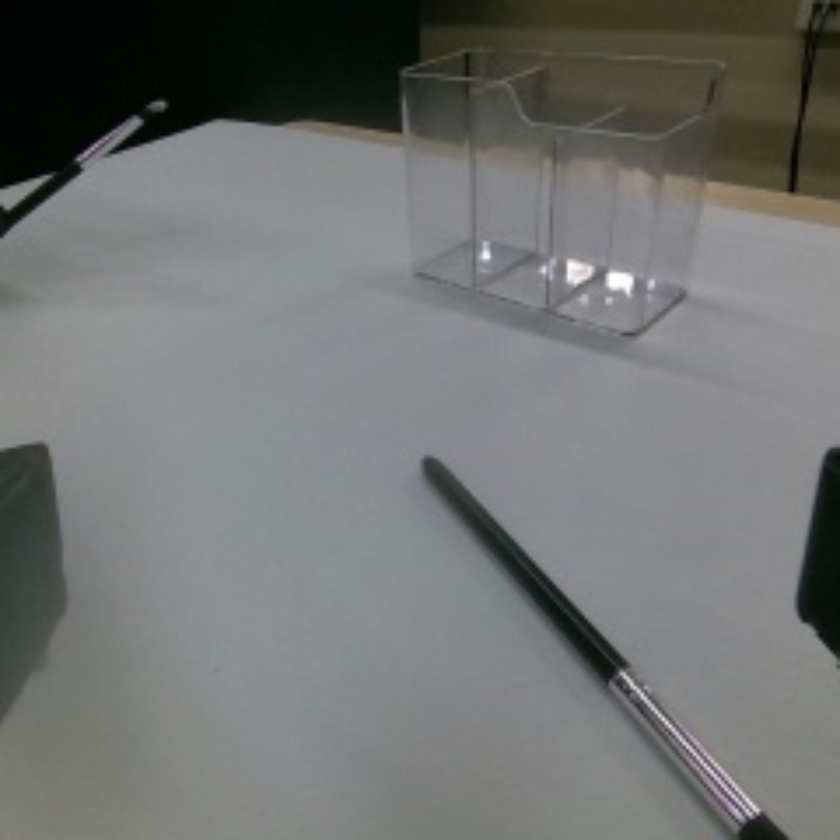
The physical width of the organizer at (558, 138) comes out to 131 mm.
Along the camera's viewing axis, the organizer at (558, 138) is 303 mm out.
